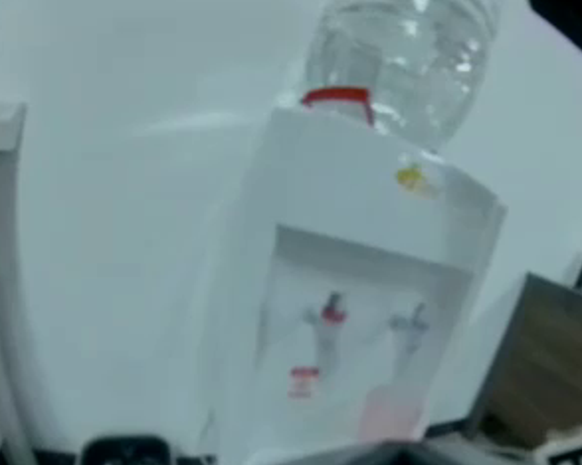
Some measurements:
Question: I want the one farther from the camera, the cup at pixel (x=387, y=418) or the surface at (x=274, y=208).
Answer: The cup at pixel (x=387, y=418) is further away.

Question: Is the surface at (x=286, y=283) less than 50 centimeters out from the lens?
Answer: Yes.

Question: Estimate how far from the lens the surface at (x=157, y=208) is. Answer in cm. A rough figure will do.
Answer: About 53 centimeters.

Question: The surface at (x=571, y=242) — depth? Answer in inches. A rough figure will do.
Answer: Close to 32 inches.

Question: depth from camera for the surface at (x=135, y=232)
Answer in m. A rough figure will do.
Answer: About 0.53 meters from the camera.

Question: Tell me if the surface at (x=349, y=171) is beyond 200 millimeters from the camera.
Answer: Yes.

